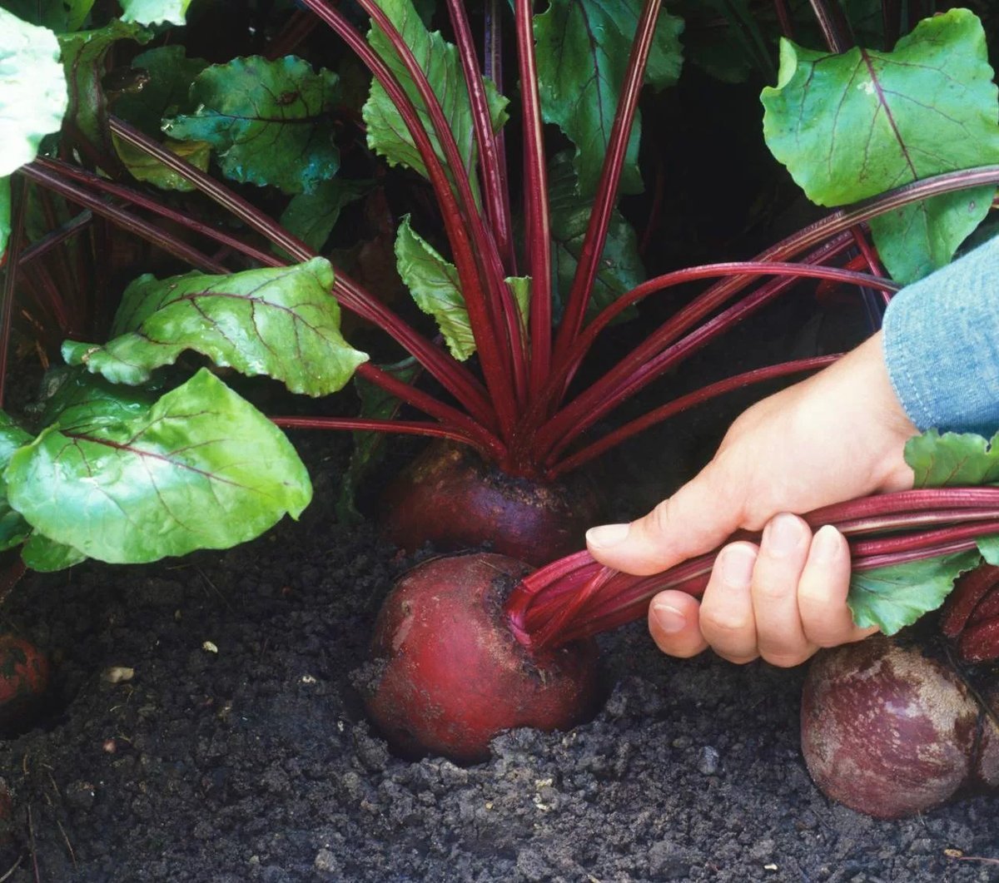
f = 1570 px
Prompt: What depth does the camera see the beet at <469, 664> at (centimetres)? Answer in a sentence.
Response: The camera is separated from the beet at <469, 664> by 64.8cm.

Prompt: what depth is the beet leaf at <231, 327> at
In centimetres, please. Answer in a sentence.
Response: The beet leaf at <231, 327> has a depth from the camera of 55.9cm.

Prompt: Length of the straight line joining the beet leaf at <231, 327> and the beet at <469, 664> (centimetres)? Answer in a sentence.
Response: The beet at <469, 664> lies at a distance from the beet leaf at <231, 327> of about 18.1cm.

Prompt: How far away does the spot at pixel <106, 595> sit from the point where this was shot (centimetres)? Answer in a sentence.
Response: The depth at the spot at pixel <106, 595> is 70.1cm.

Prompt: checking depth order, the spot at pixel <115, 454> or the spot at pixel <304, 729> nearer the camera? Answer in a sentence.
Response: The spot at pixel <115, 454> and the spot at pixel <304, 729> differ in depth, and the closer of them is the spot at pixel <115, 454>.

